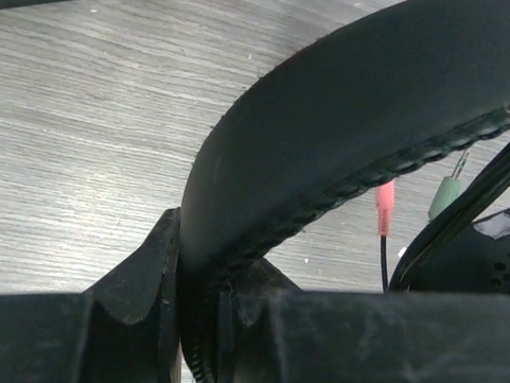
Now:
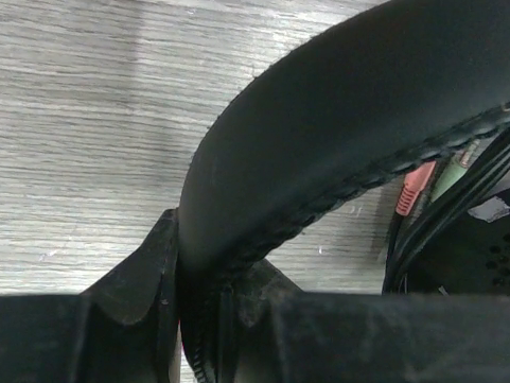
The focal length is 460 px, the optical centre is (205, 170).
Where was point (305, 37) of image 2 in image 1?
hidden
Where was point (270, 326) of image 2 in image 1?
on the gripper
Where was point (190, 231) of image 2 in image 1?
on the gripper
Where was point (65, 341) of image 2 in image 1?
on the gripper
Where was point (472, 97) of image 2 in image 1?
on the gripper
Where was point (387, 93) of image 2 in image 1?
on the gripper
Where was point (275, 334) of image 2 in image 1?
on the gripper
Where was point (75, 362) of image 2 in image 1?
on the gripper
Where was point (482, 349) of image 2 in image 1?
on the gripper
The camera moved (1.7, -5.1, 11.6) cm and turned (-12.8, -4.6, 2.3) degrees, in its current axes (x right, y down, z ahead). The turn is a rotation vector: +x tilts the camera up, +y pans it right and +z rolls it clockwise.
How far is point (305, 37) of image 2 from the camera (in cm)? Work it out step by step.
In image 1: hidden, so can't triangulate
Depth ~ 15.1 cm
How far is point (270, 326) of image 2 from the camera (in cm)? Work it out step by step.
In image 1: it moves with the camera, so can't triangulate
Depth ~ 3.9 cm
